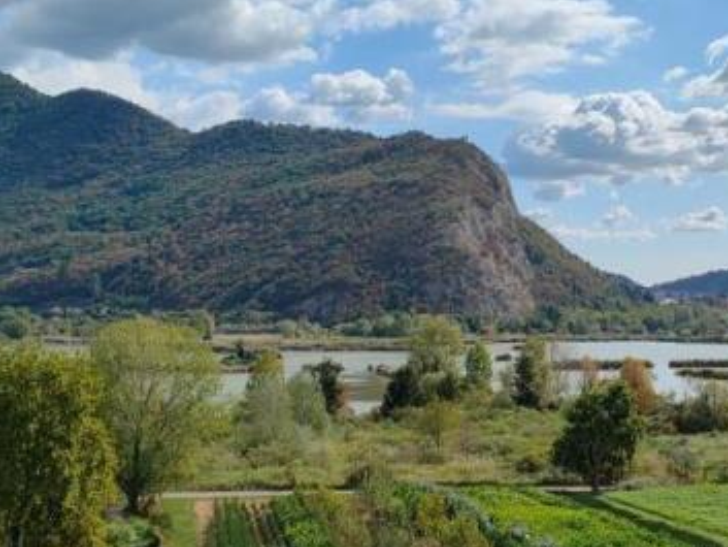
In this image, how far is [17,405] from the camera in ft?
130

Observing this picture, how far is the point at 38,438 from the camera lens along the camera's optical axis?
39.7m

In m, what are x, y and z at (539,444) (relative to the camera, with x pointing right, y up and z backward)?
(12.55, -12.26, -77.59)

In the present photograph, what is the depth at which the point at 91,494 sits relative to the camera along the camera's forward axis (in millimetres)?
40285

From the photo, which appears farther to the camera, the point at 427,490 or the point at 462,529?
the point at 427,490

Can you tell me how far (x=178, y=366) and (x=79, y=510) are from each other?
14.6 metres

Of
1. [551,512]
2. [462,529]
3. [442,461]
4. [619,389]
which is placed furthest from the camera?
[442,461]

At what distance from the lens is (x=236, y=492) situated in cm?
6057

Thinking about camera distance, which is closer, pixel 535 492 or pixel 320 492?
pixel 320 492

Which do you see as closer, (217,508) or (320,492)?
(320,492)

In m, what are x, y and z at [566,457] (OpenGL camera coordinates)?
(11.16, -10.14, -59.74)

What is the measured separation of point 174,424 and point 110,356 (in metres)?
4.50

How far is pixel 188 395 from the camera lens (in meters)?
53.5

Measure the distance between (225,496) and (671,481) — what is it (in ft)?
81.0

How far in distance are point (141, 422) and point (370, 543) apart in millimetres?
18729

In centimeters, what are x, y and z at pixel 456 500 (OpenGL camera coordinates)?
(420, -1021, -4916)

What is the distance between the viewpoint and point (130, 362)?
53.2 m

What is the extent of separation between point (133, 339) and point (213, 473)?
16222 mm

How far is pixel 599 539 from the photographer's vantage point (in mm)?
41731

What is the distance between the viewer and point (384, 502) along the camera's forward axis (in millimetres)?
39054

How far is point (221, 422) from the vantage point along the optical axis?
179 feet

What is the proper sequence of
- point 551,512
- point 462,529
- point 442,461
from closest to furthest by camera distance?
point 462,529
point 551,512
point 442,461

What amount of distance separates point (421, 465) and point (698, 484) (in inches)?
698
